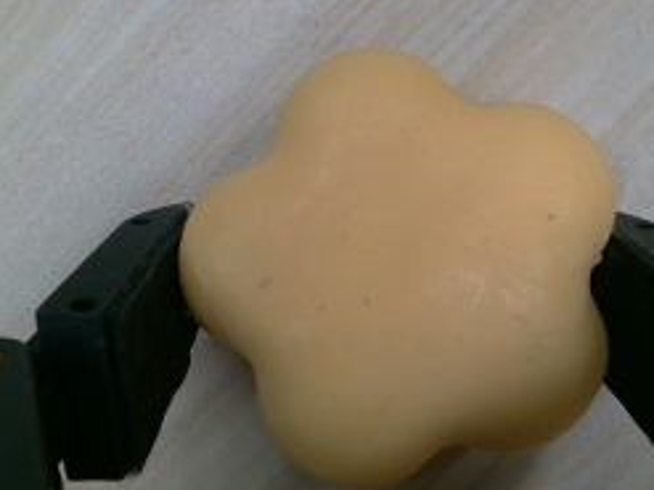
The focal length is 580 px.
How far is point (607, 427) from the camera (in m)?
0.110
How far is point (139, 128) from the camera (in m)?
0.112
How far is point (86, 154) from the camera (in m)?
0.112
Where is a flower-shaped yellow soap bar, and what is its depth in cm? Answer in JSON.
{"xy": [390, 252], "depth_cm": 7.3}
